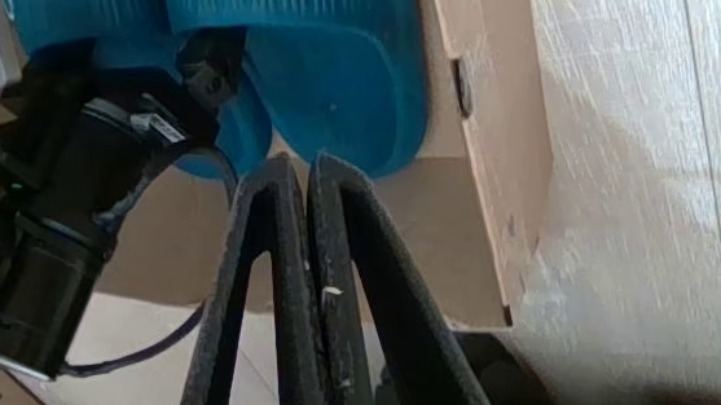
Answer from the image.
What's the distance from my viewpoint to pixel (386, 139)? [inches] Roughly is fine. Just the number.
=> 18
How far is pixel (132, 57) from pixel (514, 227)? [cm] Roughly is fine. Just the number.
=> 20
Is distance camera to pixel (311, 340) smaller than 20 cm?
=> yep
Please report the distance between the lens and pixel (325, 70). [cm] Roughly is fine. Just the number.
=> 45
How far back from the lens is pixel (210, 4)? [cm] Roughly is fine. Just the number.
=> 38
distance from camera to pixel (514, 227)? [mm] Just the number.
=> 399
